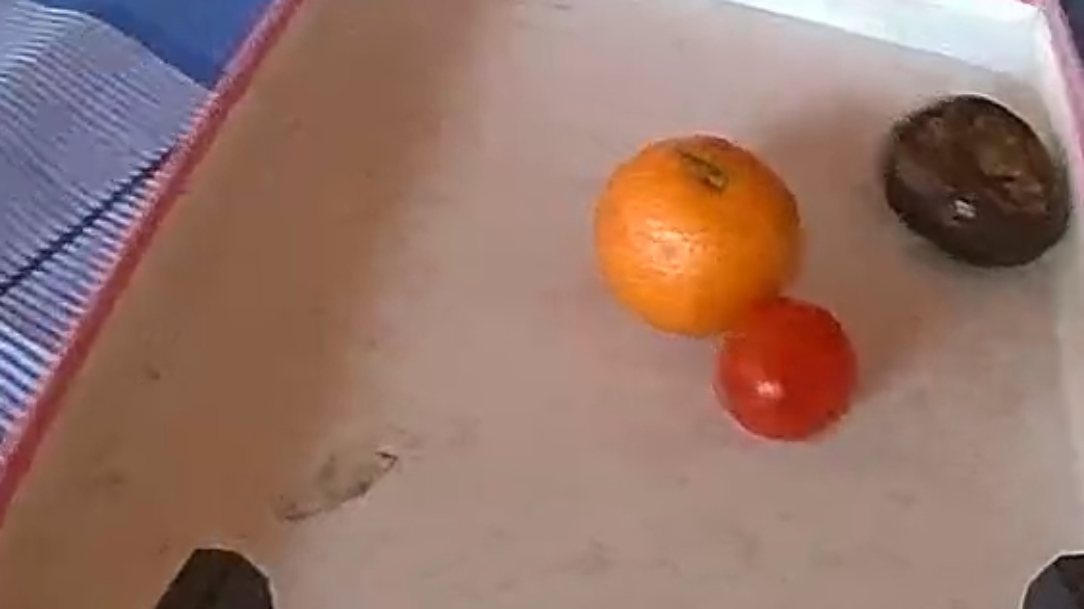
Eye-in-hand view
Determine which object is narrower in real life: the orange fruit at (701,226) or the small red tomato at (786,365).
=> the small red tomato
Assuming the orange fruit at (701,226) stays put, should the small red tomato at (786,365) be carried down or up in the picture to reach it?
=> up
